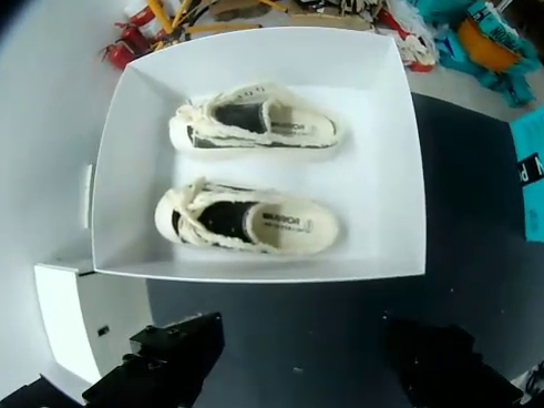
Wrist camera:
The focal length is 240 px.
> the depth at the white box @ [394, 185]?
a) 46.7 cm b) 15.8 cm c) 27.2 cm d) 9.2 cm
c) 27.2 cm
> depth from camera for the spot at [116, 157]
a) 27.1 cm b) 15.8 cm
a) 27.1 cm
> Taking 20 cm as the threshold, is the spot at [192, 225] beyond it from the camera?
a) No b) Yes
b) Yes
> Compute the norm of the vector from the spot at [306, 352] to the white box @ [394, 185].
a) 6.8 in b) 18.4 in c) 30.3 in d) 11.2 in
d) 11.2 in
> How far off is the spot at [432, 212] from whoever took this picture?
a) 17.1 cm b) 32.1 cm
b) 32.1 cm
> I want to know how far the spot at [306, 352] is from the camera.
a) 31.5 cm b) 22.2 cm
a) 31.5 cm
